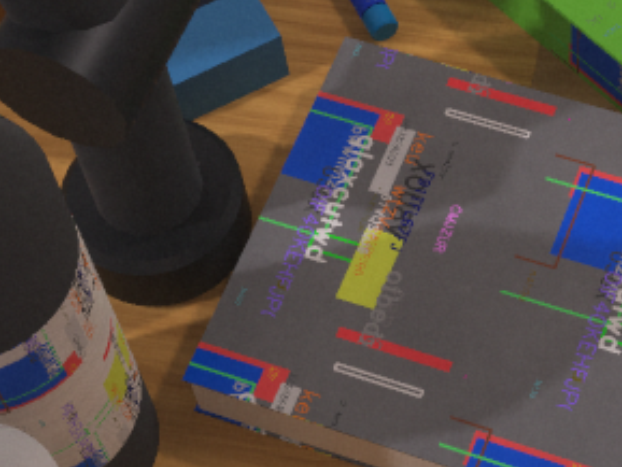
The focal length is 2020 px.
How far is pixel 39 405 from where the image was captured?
696mm

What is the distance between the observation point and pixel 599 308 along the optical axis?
77.6 centimetres

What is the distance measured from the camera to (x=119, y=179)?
0.772 m

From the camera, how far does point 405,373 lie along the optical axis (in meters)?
0.772

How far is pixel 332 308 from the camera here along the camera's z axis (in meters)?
0.789

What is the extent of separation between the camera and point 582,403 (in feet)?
2.485
